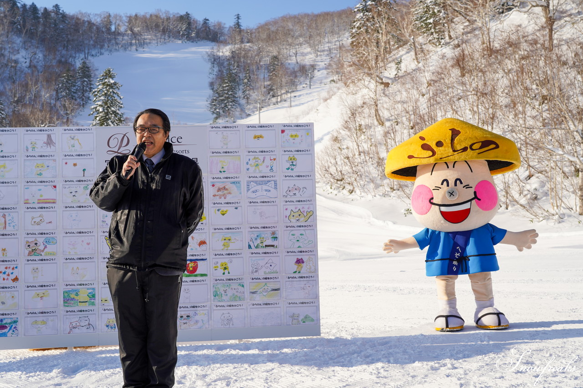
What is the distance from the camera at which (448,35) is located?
2661 cm

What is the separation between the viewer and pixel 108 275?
239 cm

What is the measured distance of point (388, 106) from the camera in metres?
22.6

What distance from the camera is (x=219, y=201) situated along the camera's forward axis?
155 inches

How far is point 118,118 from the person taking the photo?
28.3 metres

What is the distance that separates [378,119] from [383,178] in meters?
4.39

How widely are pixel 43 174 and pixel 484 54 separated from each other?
18.7 metres

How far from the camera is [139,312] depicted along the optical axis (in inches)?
90.5

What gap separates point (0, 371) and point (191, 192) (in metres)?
2.23

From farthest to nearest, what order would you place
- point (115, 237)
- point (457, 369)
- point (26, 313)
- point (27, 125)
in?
point (27, 125), point (26, 313), point (457, 369), point (115, 237)

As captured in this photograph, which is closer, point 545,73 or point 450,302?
point 450,302

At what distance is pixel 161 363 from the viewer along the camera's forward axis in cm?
228

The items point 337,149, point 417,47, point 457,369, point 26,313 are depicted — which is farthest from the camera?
point 417,47

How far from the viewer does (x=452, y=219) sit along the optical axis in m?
3.99

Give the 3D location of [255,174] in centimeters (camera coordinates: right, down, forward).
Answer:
(-33, -18, 398)

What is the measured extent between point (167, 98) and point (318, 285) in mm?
53632

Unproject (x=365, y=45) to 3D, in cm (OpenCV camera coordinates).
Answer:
(499, -1010, 2930)

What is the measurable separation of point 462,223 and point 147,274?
2.88 metres

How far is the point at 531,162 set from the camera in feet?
48.0

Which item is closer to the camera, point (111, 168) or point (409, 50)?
point (111, 168)

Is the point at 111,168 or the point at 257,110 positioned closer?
the point at 111,168

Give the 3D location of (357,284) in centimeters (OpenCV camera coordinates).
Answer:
(99, 138, 653)

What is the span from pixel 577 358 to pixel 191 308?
300cm
